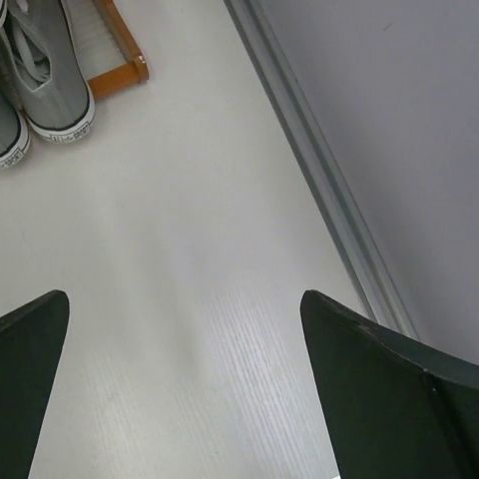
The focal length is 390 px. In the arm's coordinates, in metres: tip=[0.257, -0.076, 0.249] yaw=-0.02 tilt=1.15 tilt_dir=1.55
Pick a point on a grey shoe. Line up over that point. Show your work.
Grey shoe: at (35, 44)
Going straight down, the gripper lands at: (183, 330)
Offset right in the picture ≈ -0.134 m
Offset up in the picture ≈ 0.239 m
Picture right, in the arm's axes = (cos(yaw), sin(yaw)) = (cos(-0.02), sin(-0.02)) = (1.000, -0.020)
Picture up, in the arm's axes = (-sin(yaw), cos(yaw)) = (0.020, 1.000)
Move = offset right · picture right + offset up · picture up = -0.134 · (1.000, -0.020) + 0.239 · (0.020, 1.000) = (-0.129, 0.242) m
Goal = tip + move = (0.257, -0.076) + (-0.129, 0.242) = (0.128, 0.166) m
Length of the move = √((-0.129)² + 0.242²) = 0.274 m
Lined up to begin with (within 0.02 m)? 0.274 ≥ 0.02, so no
